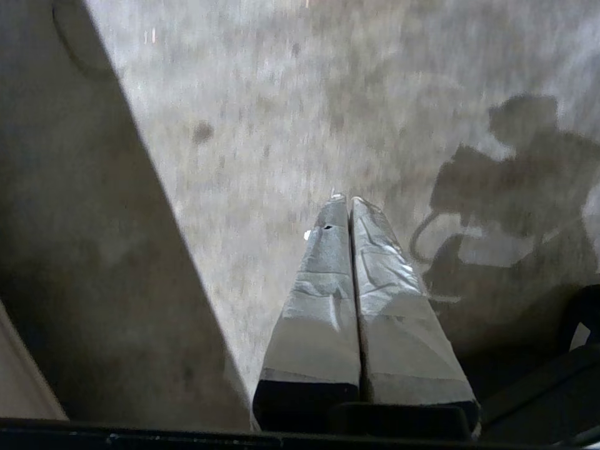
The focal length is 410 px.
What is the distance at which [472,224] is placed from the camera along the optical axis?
18.59 inches

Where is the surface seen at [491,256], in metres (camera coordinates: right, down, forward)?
(0.231, 0.038, 0.481)

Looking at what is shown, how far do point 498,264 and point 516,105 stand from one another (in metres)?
0.183

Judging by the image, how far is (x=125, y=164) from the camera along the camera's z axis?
19.07 inches

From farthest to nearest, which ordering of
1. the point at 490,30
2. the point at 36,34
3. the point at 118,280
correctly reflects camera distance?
the point at 118,280, the point at 36,34, the point at 490,30

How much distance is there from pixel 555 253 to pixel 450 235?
0.128 m

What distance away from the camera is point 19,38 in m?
0.456

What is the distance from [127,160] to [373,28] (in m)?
0.314

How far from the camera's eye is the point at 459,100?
1.433 ft

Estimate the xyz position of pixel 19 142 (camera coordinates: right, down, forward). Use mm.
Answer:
(-334, -98, 488)

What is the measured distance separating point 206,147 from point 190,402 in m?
0.356

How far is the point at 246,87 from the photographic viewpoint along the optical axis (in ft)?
1.476

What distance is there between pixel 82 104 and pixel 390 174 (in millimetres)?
361

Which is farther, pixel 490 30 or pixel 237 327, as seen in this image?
pixel 237 327

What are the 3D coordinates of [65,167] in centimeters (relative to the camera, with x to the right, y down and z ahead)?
(-28.1, -6.9, 49.1)

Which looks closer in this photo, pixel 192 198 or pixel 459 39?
pixel 459 39

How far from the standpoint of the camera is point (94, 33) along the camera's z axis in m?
0.448

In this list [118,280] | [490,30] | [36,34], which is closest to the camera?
[490,30]

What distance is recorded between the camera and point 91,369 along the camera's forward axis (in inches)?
22.19

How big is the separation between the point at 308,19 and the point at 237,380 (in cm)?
45.7

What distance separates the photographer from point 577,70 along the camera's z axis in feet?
1.377

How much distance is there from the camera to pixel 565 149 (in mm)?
442

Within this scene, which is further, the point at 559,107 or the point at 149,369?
the point at 149,369
